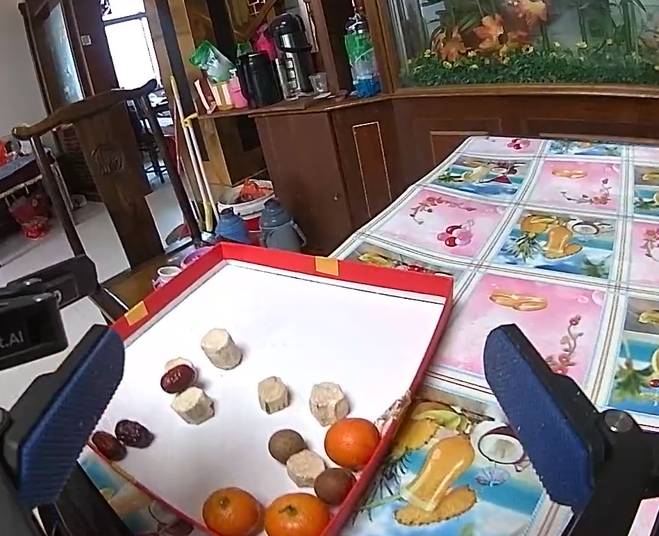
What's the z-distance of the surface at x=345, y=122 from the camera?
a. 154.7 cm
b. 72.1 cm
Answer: a. 154.7 cm
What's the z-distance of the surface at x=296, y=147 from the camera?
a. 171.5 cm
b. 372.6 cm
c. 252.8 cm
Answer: a. 171.5 cm
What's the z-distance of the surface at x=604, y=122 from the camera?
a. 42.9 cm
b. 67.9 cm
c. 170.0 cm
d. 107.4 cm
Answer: d. 107.4 cm
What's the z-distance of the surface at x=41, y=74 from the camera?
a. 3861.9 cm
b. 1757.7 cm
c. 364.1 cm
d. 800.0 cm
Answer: c. 364.1 cm
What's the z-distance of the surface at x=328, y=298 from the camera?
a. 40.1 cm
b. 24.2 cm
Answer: a. 40.1 cm
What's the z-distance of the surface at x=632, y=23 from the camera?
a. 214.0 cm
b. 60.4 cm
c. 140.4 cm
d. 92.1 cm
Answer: d. 92.1 cm
